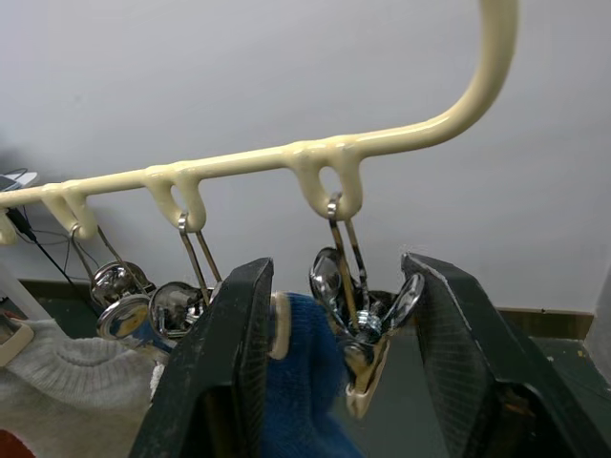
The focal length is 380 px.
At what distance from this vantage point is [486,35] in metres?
0.074

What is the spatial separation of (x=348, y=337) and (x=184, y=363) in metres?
0.047

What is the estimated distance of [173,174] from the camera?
117mm

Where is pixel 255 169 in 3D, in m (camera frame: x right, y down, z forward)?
(-0.014, -0.016, 0.108)

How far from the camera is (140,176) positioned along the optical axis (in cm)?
12.2

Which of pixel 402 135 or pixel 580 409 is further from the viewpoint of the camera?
pixel 402 135

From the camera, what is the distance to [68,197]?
0.134 meters

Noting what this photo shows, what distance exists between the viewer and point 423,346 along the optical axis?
89mm

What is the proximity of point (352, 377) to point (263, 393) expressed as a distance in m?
0.033

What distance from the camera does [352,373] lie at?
10.2cm

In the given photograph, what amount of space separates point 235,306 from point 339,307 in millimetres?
33

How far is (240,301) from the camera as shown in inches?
2.97

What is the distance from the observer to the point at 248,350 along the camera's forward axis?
68mm

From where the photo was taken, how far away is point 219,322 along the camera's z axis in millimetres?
71

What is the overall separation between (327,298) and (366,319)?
0.012 metres

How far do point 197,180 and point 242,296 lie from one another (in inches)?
2.09

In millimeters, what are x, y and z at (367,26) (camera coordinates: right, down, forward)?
(111, -351, 655)

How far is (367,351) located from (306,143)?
0.186 feet

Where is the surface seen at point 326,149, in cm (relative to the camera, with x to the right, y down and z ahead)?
(0.6, -2.0, 9.8)
